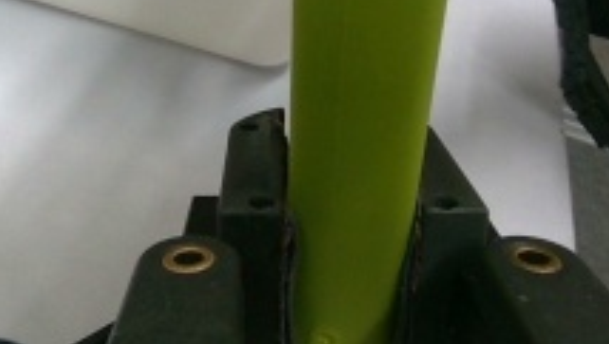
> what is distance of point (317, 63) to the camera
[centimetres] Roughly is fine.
I'd estimate 7 centimetres.
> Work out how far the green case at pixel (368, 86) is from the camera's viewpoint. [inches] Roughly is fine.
Roughly 3 inches from the viewpoint.
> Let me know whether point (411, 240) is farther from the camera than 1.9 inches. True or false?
True
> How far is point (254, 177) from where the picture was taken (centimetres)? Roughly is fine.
Point (254, 177) sits about 9 centimetres away.
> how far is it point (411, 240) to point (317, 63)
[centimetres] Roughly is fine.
They're about 3 centimetres apart.
